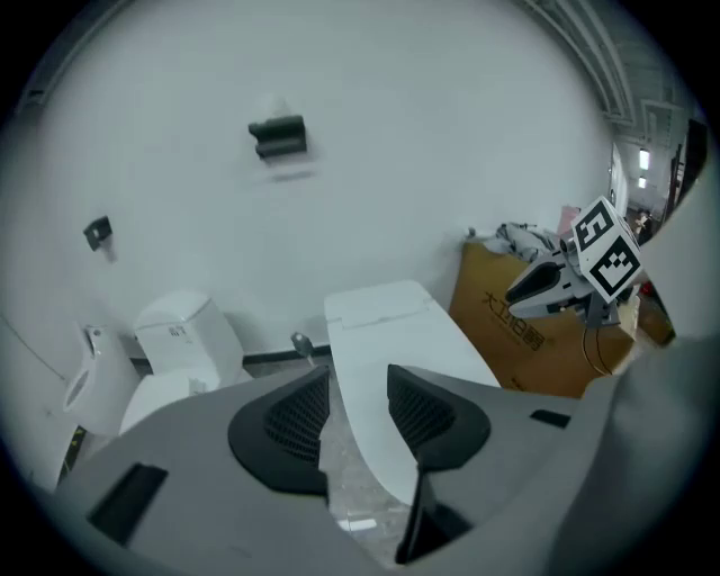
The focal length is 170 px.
Of the small dark fitting at pixel (x=278, y=136) and the spot at (x=415, y=170), which has the smaller depth? The small dark fitting at pixel (x=278, y=136).
In this photo, does the spot at (x=431, y=377) lie less than 100mm from the point the shot was taken from? Yes.
As seen in the photo, which lies farther from the camera: the spot at (x=480, y=176) or the spot at (x=477, y=335)? The spot at (x=477, y=335).
